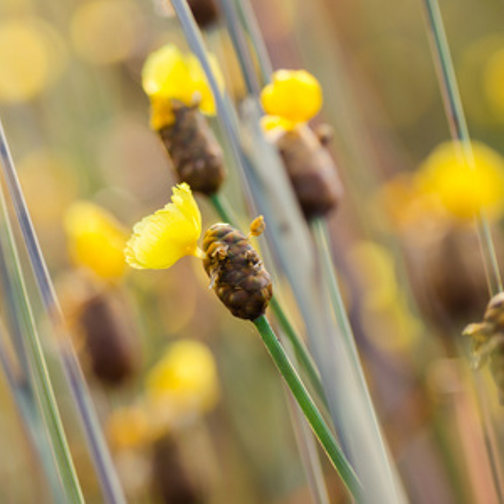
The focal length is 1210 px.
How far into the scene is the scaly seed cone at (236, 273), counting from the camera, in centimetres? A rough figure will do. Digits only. 16
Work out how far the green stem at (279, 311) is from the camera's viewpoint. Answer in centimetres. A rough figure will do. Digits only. 18
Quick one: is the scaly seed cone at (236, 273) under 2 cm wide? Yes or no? yes
